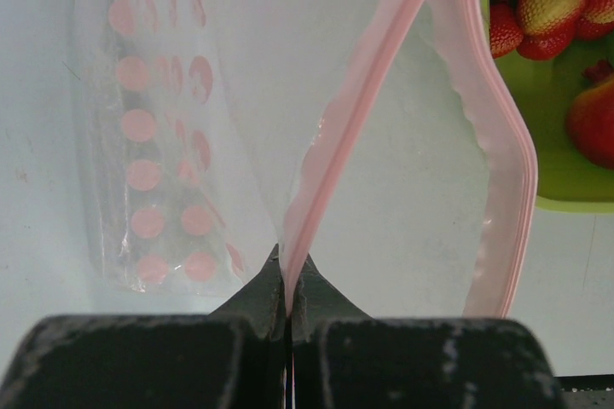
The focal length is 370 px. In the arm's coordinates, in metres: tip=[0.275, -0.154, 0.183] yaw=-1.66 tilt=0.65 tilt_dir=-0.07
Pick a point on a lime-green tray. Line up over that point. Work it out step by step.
Lime-green tray: at (582, 187)
Where the gripper would land: (296, 183)
Gap right in the image ≈ 0.202 m
Gap up in the image ≈ 0.005 m
Image right, in the arm's axes = (cos(yaw), sin(yaw)) = (cos(-1.66), sin(-1.66)) = (-0.089, -0.996)
Image up, in the arm's axes = (-sin(yaw), cos(yaw)) = (0.996, -0.089)
Move = gap right · image right + gap up · image up = 0.202 · (-0.089, -0.996) + 0.005 · (0.996, -0.089) = (-0.013, -0.202) m
New position = tip + move = (0.275, -0.154) + (-0.013, -0.202) = (0.262, -0.356) m
Distance to move = √((-0.013)² + (-0.202)²) = 0.202 m
Lined up to begin with (within 0.02 m)? 0.202 ≥ 0.02, so no
